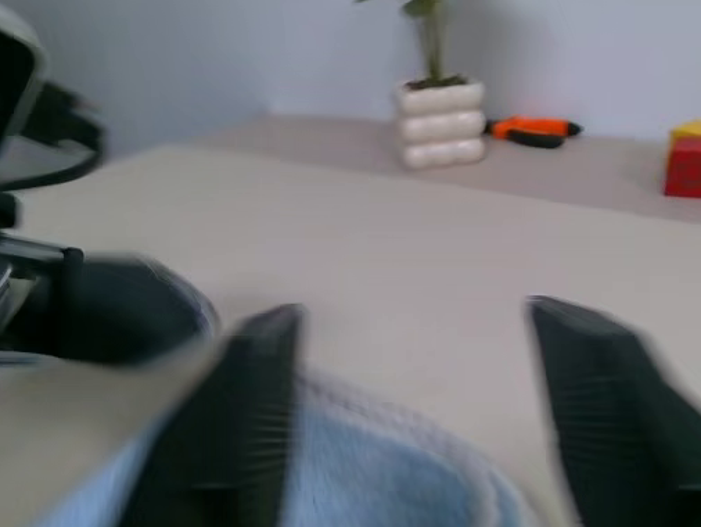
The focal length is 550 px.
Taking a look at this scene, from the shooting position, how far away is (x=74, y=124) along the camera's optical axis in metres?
0.190

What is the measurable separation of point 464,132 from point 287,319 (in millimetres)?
525

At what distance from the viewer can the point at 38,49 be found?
0.553 ft

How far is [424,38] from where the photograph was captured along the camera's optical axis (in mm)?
580

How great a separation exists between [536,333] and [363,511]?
0.389ft

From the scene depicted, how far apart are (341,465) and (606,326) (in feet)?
0.499

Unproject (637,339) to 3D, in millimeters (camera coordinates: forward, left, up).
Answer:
(78, -42, -11)

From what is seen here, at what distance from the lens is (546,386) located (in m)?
0.094

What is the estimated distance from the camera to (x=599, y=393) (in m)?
0.073

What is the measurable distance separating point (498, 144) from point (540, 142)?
5.5 centimetres

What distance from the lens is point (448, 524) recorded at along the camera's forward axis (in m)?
0.177

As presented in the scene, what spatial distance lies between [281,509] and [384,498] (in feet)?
0.419

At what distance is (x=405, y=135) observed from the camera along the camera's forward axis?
22.56 inches

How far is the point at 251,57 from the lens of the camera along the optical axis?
2.852ft

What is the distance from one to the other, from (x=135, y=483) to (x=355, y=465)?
0.155m

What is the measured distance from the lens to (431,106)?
1.838 ft

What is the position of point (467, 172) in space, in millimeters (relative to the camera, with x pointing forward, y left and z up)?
(575, -124, 95)

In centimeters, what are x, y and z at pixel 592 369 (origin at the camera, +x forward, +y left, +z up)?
(7.5, -3.4, -1.5)
